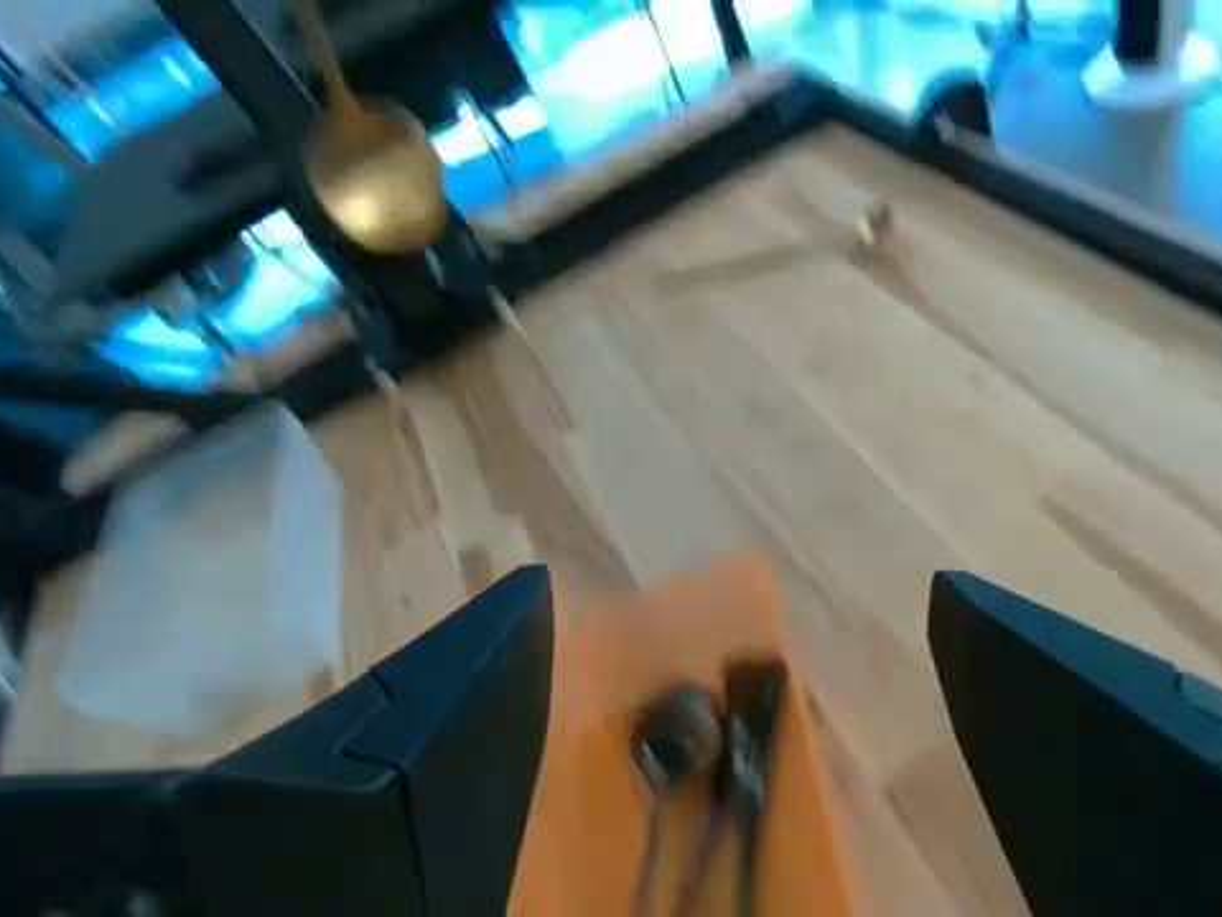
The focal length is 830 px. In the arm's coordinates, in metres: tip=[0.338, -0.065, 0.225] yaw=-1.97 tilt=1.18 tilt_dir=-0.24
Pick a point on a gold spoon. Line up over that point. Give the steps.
Gold spoon: at (372, 164)
Going straight down, the gripper lands: below the picture
Offset right in the picture ~ -0.108 m
Offset up in the picture ~ 0.176 m
Picture right, in the arm's axes = (cos(yaw), sin(yaw)) = (cos(-1.97), sin(-1.97)) = (-0.389, -0.921)
Picture up, in the arm's axes = (-sin(yaw), cos(yaw)) = (0.921, -0.389)
Move = offset right * picture right + offset up * picture up = -0.108 * (-0.389, -0.921) + 0.176 * (0.921, -0.389) = (0.204, 0.031) m
New position = tip + move = (0.338, -0.065) + (0.204, 0.031) = (0.542, -0.034) m
Length of the move = sqrt(0.204**2 + 0.031**2) = 0.206 m
Already lined up (within 0.02 m)? 0.206 >= 0.02, so no
